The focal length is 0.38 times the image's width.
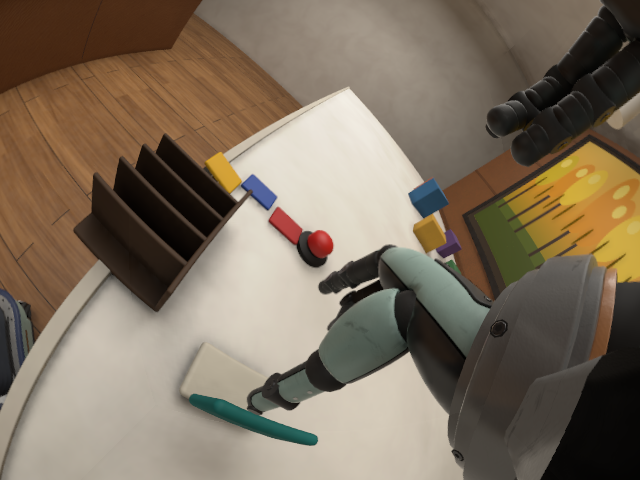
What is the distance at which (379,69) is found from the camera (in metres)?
2.989

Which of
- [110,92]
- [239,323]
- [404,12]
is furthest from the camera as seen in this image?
[404,12]

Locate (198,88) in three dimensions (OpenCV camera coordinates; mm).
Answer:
(-1198, -1494, 1870)

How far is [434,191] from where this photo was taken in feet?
4.353

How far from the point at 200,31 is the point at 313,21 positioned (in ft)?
5.757

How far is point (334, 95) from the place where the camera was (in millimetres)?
1370

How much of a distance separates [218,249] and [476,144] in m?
4.394

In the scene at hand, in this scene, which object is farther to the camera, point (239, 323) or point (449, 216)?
point (449, 216)

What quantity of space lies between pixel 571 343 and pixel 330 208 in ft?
1.994

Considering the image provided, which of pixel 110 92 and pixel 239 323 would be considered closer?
pixel 239 323

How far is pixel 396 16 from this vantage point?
237.1cm

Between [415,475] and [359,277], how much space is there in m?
0.619

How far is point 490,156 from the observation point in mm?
3348

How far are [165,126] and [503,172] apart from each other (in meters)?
3.127

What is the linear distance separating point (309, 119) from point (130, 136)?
1264 millimetres

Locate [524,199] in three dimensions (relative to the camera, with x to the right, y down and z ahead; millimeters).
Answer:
(1765, -350, 1563)

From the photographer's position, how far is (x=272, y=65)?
126.83 inches

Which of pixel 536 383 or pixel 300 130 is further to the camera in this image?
pixel 300 130

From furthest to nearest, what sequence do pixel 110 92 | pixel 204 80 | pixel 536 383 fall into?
pixel 204 80, pixel 110 92, pixel 536 383

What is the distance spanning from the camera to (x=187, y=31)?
7.180ft

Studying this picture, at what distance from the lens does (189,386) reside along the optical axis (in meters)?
0.192

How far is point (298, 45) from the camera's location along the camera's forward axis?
9.680 feet

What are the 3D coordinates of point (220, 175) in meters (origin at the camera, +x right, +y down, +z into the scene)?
(-0.164, -0.106, 0.369)
